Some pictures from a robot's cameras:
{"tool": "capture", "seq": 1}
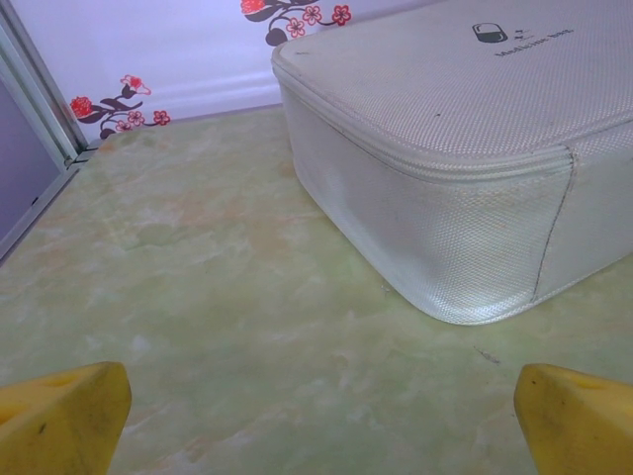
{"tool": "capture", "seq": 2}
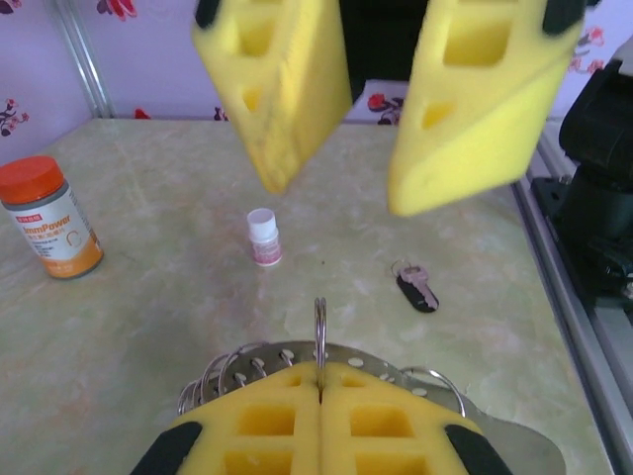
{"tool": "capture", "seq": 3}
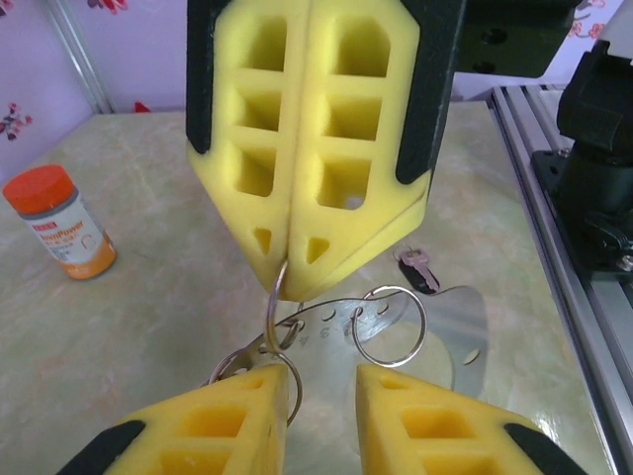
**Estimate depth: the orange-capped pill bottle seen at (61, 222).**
35.1 centimeters

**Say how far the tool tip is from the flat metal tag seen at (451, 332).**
24.1 centimeters

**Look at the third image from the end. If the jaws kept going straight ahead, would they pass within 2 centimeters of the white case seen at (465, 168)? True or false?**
False

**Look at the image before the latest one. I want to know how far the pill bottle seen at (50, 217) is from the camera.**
33.6 centimeters

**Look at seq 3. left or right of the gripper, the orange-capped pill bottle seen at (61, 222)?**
Left

